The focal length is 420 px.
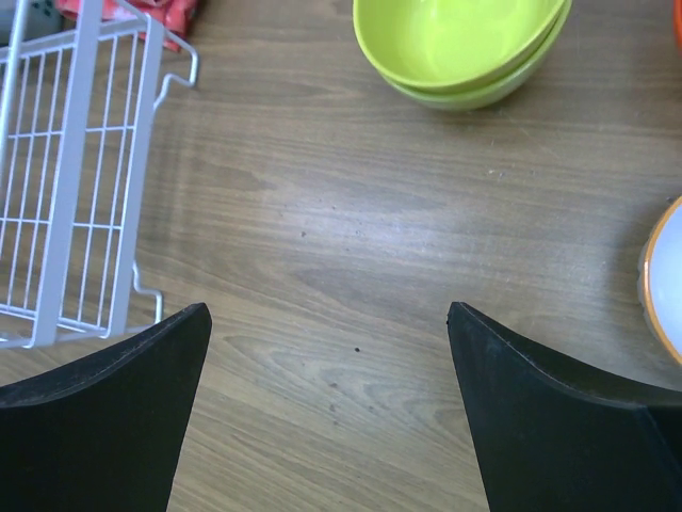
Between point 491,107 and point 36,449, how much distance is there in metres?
0.28

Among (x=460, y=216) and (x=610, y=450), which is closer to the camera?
(x=610, y=450)

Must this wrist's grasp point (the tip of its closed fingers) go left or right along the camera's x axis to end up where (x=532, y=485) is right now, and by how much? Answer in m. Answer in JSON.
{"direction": "right", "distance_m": 0.044}

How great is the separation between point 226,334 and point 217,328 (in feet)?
0.03

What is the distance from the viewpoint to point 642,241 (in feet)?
0.76

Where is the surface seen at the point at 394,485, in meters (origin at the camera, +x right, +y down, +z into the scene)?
(0.034, 0.152, 0.278)

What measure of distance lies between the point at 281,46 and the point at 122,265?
0.22 meters

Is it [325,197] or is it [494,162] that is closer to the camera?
[494,162]

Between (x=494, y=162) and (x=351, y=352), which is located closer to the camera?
(x=494, y=162)

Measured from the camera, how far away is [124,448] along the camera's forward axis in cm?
9.2

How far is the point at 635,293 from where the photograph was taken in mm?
232

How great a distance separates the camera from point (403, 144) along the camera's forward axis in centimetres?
29.5

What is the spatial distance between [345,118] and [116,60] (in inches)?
11.10

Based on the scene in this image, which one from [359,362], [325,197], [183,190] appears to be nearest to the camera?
[359,362]

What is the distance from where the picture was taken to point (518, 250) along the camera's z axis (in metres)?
0.26

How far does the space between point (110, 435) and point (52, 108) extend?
1.613 ft

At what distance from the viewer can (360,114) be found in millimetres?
310

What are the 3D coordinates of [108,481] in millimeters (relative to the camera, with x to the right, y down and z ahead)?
(-49, 46, 86)

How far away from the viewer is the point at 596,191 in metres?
0.24

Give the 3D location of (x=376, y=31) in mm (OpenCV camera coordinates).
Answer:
(19, -132, 241)

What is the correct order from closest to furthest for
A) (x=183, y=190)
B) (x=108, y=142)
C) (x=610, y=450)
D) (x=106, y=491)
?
(x=610, y=450), (x=106, y=491), (x=183, y=190), (x=108, y=142)

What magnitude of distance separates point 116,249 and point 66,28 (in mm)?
279

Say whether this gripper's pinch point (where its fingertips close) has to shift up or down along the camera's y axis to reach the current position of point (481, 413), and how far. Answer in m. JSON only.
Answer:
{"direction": "down", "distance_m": 0.023}

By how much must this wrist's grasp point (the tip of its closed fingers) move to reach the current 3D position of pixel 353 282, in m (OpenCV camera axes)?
(0.013, -0.003, 0.153)

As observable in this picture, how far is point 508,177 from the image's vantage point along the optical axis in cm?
26.5

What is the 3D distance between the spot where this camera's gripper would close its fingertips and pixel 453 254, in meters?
0.15

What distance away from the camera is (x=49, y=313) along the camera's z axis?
27.8 centimetres
